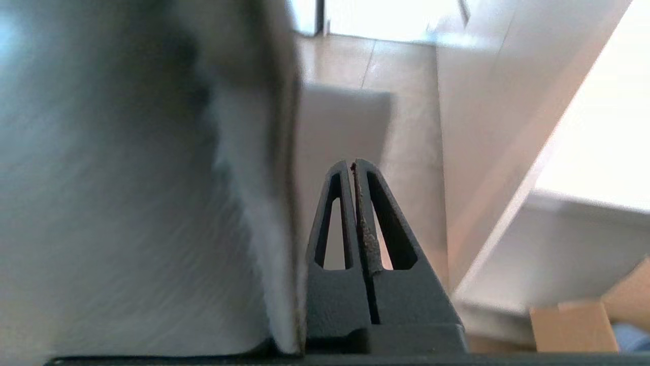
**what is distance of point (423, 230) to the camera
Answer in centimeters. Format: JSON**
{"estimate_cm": 84.8}

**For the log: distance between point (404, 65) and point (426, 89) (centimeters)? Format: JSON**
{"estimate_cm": 16.8}

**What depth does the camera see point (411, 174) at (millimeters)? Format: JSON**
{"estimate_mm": 956}

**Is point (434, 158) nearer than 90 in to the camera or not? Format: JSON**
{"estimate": true}

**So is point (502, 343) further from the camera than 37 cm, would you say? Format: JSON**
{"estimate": true}

